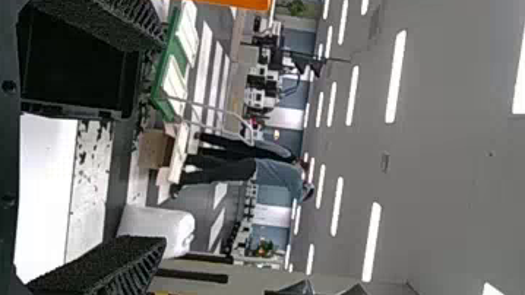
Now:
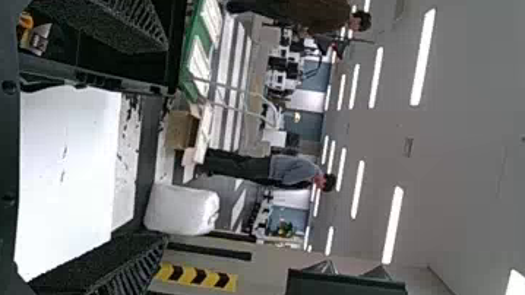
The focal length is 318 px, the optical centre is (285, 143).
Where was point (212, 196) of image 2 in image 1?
[187, 216]
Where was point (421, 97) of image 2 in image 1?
[396, 114]
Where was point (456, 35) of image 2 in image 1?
[426, 56]
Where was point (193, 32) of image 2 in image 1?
[168, 51]
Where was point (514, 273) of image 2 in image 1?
[487, 287]
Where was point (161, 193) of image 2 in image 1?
[133, 214]
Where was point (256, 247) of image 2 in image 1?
[232, 269]
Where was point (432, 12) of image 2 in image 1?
[402, 33]
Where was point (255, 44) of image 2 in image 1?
[233, 63]
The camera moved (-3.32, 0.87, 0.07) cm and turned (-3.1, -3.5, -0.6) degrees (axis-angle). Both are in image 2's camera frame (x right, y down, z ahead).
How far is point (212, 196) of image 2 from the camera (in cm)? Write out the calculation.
Same point in image 1: (187, 216)
Lens distortion: small
With the camera's turn undone = (187, 216) rotated by (3.1, 3.5, 0.6) degrees = (208, 196)
Shift in x = 208 - 212 = -4 px, too small to triangulate
Estimated depth ≈ 260.8 cm
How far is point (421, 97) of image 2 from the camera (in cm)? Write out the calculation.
Same point in image 1: (396, 114)
Lens distortion: small
With the camera's turn undone = (396, 114) rotated by (3.1, 3.5, 0.6) degrees = (420, 97)
Shift in x = 420 - 421 = -1 px, too small to triangulate
Estimated depth ≈ 424.8 cm
